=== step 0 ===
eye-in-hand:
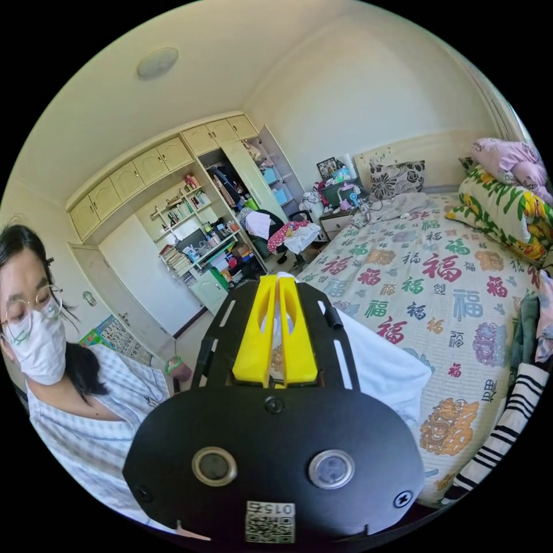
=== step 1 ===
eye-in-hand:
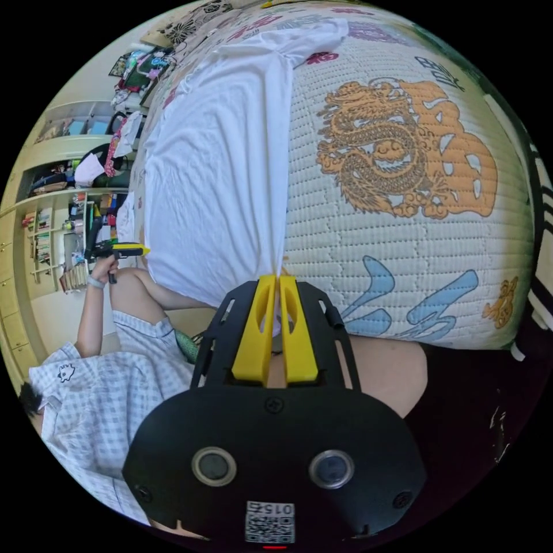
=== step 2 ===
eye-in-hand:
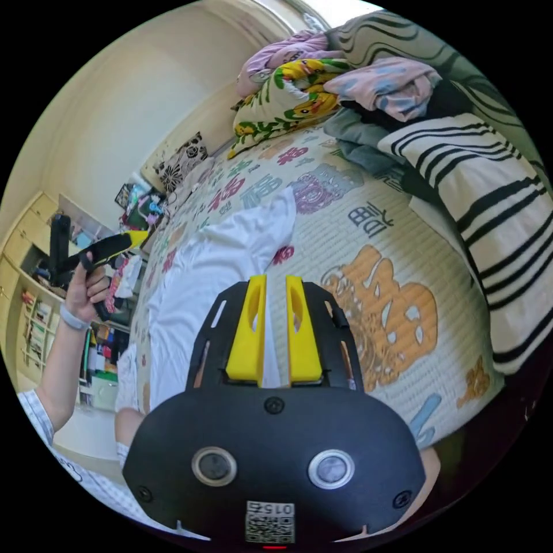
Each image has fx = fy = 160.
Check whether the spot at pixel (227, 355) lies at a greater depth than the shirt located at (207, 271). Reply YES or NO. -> NO
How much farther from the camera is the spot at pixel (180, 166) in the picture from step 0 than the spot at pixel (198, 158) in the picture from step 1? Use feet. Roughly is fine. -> 5 ft
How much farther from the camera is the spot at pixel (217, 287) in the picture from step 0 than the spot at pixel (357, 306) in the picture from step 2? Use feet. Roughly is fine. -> 8 ft
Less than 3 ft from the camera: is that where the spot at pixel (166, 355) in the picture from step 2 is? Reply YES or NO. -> YES
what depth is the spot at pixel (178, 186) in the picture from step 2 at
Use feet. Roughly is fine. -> about 4 ft
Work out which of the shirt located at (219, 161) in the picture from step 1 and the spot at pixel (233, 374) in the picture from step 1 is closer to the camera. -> the spot at pixel (233, 374) in the picture from step 1
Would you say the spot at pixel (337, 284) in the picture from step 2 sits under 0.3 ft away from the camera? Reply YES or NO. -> NO
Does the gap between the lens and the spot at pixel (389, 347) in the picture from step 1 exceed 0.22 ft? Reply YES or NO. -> YES
